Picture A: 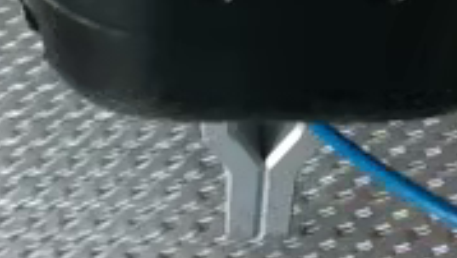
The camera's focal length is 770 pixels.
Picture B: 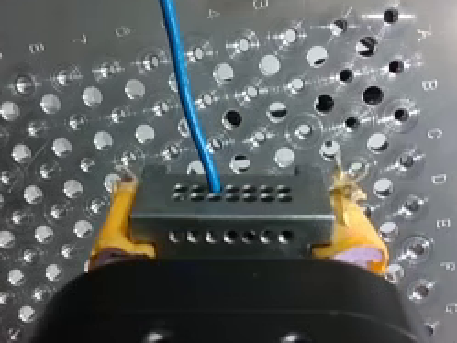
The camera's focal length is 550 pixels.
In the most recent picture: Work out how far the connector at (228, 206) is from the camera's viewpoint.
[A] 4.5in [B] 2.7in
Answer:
A
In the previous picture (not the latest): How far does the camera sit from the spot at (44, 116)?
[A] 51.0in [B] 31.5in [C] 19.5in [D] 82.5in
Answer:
C
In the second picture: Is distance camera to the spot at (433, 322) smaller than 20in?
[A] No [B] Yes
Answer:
B
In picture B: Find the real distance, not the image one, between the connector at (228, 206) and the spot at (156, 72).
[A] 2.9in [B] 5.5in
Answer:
B
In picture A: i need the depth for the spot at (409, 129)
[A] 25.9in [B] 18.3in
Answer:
B
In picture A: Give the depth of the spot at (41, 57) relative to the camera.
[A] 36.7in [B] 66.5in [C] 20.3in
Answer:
C
